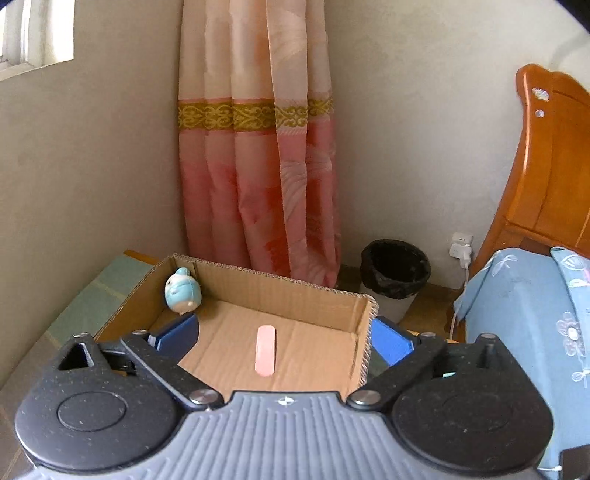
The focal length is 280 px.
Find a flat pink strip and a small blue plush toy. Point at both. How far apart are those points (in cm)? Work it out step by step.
Flat pink strip: pixel (264, 355), depth ≈ 28.6 cm
Small blue plush toy: pixel (183, 292), depth ≈ 30.3 cm
Offset in the image plane ≈ 11.8 cm
Depth offset = 30.3 − 28.6 = 1.7 cm
Total distance = √(offset in the image plane² + depth offset²) = √(11.8² + 1.7²) = 11.9 cm
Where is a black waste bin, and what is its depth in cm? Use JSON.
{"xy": [395, 270], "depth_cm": 100.6}
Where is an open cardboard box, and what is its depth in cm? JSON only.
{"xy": [325, 295], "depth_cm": 29.3}
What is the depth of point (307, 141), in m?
0.626
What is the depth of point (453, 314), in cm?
87.8
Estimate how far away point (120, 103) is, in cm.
37.5
